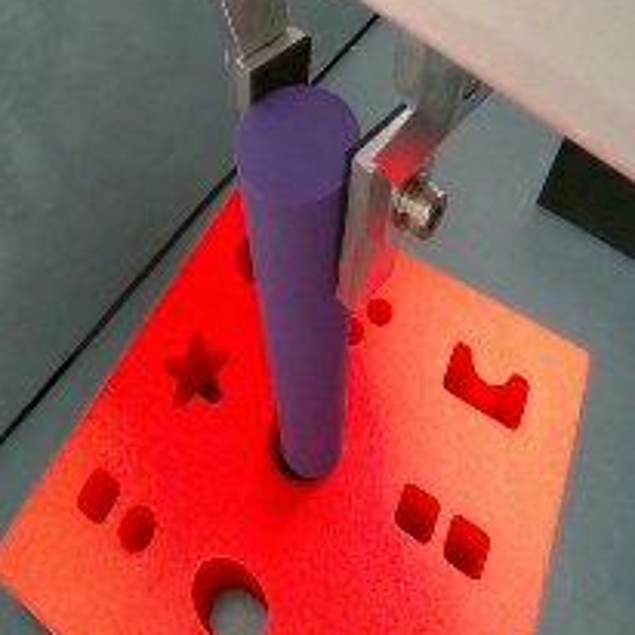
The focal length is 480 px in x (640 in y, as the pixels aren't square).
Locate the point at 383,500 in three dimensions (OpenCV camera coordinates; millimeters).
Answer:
(32, 68, 238)

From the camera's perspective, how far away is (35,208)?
306 mm

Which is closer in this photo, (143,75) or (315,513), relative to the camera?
(315,513)

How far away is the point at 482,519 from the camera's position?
0.236m

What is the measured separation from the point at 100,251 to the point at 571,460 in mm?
327

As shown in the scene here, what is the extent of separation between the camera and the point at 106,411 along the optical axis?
25.4 cm

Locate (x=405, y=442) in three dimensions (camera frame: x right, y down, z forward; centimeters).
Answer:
(4.5, 4.8, 25.2)

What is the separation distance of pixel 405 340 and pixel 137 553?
0.555 ft

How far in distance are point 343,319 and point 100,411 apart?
15.9 centimetres

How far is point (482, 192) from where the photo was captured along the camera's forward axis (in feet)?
1.318

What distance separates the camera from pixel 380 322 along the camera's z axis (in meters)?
0.302

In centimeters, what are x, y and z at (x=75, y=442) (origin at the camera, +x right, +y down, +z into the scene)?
(-12.8, 5.0, 24.5)

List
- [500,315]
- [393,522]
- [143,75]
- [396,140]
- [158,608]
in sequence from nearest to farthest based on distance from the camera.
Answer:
[396,140] < [158,608] < [393,522] < [500,315] < [143,75]

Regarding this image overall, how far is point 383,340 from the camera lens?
10.95 inches

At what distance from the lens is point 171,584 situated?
217 mm

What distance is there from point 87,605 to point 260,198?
0.577 feet

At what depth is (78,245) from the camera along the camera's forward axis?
324 millimetres

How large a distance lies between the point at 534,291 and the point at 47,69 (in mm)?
357

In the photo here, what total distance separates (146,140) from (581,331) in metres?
0.328

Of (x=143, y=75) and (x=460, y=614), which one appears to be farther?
(x=143, y=75)

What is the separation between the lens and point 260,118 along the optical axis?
134 mm

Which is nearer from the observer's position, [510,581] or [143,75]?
[510,581]

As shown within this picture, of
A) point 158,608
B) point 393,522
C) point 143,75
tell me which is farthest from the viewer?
point 143,75
